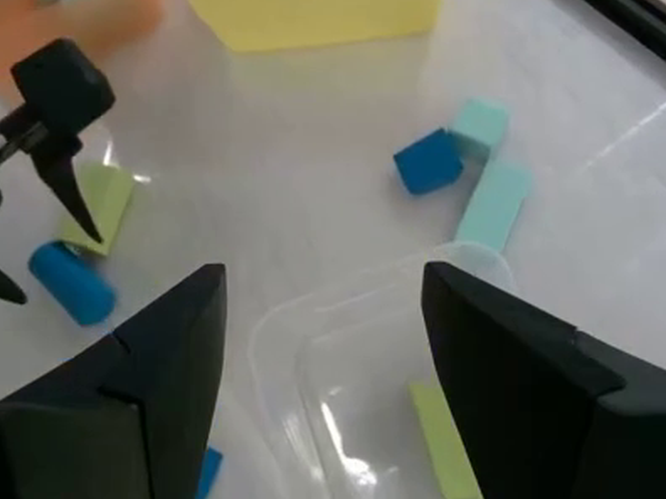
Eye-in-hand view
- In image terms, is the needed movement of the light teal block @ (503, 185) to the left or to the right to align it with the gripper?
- left
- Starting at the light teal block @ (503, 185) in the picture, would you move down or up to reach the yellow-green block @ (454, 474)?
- down
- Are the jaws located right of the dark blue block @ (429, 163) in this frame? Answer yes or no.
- no
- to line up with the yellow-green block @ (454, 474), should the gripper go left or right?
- right
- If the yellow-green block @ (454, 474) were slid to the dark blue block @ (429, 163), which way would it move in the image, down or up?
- up
